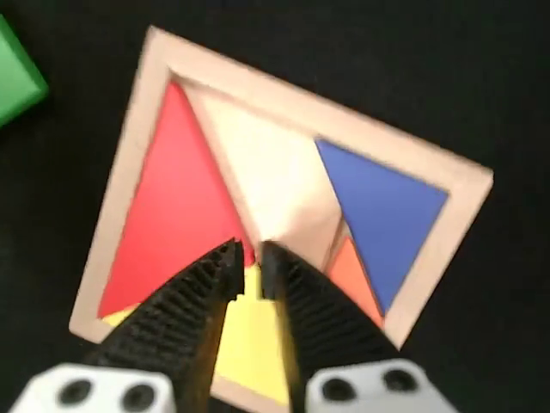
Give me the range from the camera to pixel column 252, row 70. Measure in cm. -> 13.3 centimetres
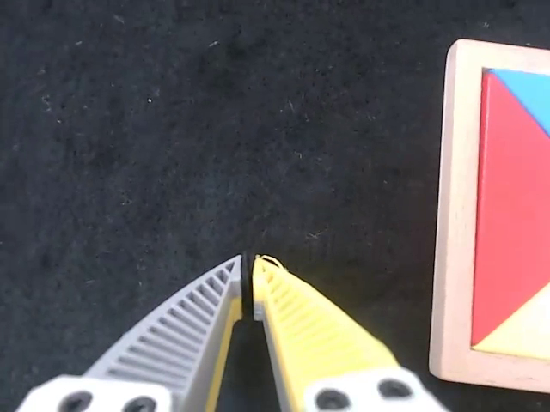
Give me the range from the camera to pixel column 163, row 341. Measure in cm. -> 8.8 centimetres
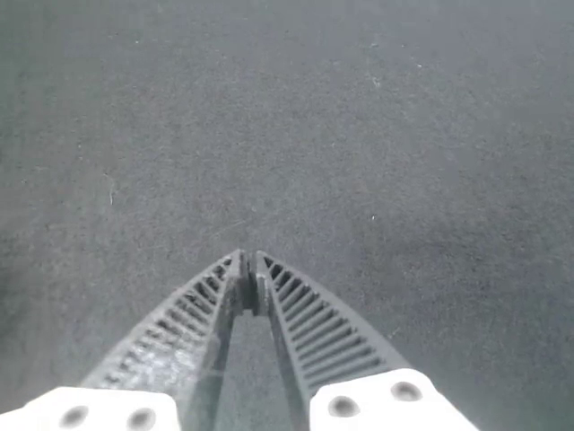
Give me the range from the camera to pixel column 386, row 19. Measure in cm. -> 25.1 centimetres
